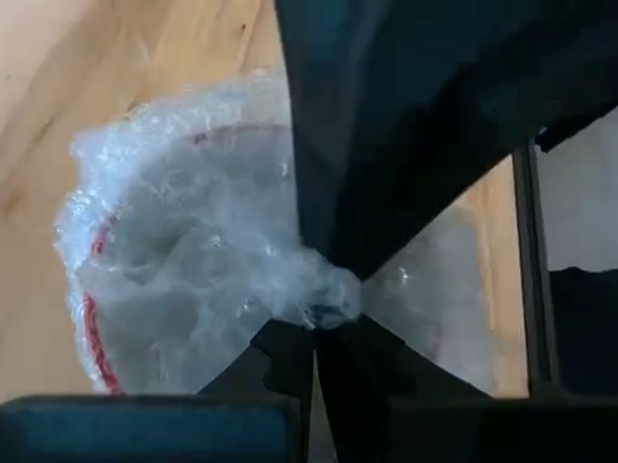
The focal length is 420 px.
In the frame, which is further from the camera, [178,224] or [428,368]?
[178,224]

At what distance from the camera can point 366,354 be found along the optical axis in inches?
2.79

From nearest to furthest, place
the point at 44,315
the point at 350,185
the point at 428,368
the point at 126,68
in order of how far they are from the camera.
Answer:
the point at 428,368 < the point at 350,185 < the point at 44,315 < the point at 126,68

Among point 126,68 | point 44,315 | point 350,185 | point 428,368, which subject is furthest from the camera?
point 126,68

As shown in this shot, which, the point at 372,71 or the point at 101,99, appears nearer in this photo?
the point at 372,71

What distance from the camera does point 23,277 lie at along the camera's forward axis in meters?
0.188

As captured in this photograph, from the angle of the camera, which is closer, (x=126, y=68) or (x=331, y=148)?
(x=331, y=148)

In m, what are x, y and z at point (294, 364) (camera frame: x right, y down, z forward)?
(-0.002, 0.021, 0.066)

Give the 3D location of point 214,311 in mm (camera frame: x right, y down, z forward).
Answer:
(-27, 23, 116)

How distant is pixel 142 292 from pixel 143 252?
0.038 feet

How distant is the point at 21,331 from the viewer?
0.178 meters

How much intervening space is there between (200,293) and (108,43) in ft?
0.724

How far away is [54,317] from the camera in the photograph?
0.185 meters

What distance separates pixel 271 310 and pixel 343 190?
0.038 metres

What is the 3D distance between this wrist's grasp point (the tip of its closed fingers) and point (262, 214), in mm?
30

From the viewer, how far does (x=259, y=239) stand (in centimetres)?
11.6

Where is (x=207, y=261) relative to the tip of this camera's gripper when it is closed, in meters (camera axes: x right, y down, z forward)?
(-0.030, -0.012, 0.008)

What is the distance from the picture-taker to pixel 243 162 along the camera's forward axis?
0.122 meters

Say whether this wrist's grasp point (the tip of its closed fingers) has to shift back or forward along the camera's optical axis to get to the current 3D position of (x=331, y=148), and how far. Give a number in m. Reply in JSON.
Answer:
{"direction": "back", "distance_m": 0.026}

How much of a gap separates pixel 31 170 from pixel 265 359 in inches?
8.13

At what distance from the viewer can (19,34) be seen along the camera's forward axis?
23.9 centimetres

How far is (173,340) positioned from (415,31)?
9.8cm

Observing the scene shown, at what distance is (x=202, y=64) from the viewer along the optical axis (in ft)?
0.901

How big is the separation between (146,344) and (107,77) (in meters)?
0.198

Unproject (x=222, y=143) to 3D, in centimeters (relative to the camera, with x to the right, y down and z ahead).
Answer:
(-2.6, -2.6, 12.2)

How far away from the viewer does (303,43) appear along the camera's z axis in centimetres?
7.2
